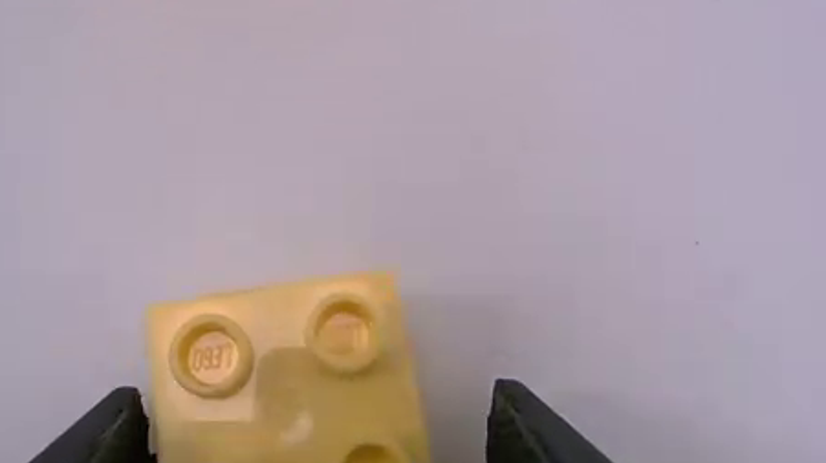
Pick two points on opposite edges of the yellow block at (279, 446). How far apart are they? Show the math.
Real span: about 3.2 cm
Opposite edges: (160, 461), (423, 430)
Span in the image = sqrt((423 - 160)^2 + (461 - 430)^2) = 265 px
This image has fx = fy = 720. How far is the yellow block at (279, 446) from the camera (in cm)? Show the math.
Distance = focal length * real span / span in the image = 720 * 3.2 / 265 = 8.7 cm
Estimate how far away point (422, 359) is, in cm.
10.6
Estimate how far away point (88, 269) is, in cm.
11.1
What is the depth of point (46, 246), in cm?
11.2
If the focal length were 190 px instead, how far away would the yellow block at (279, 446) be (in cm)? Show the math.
Distance = focal length * real span / span in the image = 190 * 3.2 / 265 = 2.3 cm
